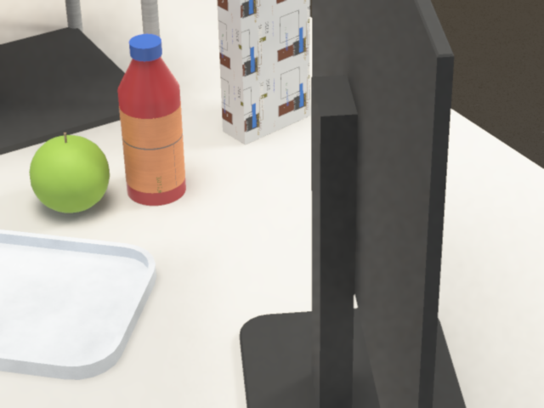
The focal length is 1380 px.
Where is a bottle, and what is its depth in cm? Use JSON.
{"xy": [151, 126], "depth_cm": 128.6}
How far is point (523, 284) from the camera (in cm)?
122.1
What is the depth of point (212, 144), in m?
1.43
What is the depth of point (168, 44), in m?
1.62
